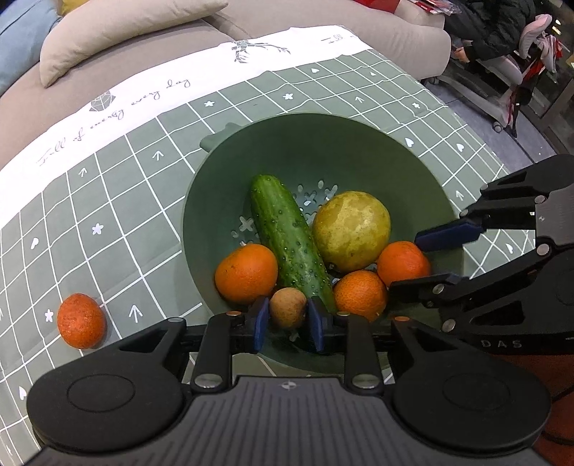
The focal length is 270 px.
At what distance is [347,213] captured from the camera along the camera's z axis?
0.634 ft

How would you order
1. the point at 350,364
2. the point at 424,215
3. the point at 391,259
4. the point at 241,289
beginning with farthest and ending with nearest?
the point at 424,215
the point at 391,259
the point at 241,289
the point at 350,364

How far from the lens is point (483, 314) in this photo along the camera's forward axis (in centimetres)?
9.0

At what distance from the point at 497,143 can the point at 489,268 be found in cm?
133.8

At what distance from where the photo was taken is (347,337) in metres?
0.087

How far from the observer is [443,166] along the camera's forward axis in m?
0.316

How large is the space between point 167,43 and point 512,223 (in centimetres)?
61.1

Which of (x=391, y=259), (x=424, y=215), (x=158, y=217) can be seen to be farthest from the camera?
(x=158, y=217)

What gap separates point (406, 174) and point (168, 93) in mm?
339

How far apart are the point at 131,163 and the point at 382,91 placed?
0.385m

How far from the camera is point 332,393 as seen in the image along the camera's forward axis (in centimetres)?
5.7

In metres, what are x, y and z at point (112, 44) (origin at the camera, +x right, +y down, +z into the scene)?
(-0.377, -0.413, 0.358)

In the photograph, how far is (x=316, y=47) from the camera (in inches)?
16.55

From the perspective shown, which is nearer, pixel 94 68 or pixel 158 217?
pixel 158 217

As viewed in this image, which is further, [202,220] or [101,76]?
[101,76]

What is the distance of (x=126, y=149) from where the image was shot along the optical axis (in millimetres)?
272

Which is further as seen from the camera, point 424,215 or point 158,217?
point 158,217

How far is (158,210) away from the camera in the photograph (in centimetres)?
24.2

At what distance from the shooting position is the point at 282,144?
21.8 cm

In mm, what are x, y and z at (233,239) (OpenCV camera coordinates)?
(-49, 1, 229)

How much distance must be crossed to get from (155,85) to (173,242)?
28.4cm

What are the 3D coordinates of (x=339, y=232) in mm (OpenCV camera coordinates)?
(36, -4, 191)

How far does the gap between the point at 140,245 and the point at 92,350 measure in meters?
0.113
